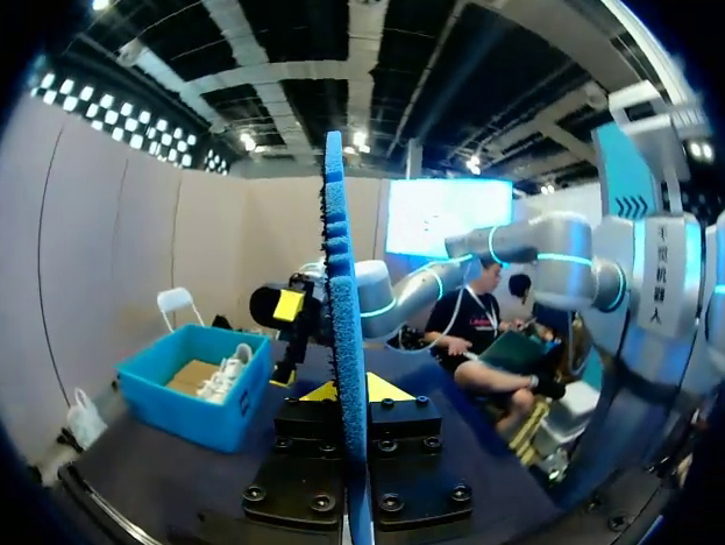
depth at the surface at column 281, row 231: 246.3 cm.
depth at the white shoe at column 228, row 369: 51.9 cm.
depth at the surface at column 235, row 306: 256.3 cm.
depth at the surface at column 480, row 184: 163.4 cm.
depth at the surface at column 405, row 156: 642.1 cm.
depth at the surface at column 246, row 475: 30.7 cm.
